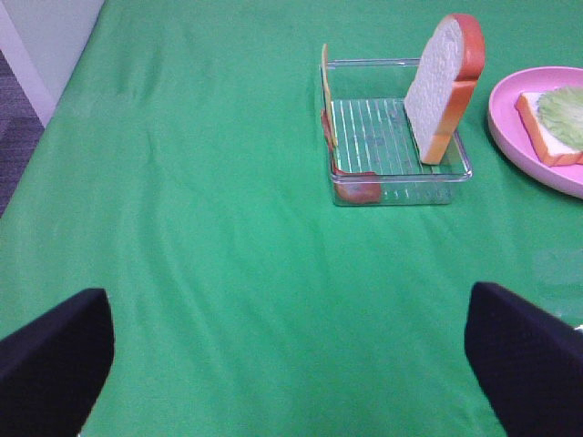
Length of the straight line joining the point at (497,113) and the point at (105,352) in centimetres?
52.2 centimeters.
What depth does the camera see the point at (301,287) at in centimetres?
40.1 centimeters.
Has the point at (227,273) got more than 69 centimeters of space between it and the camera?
No.
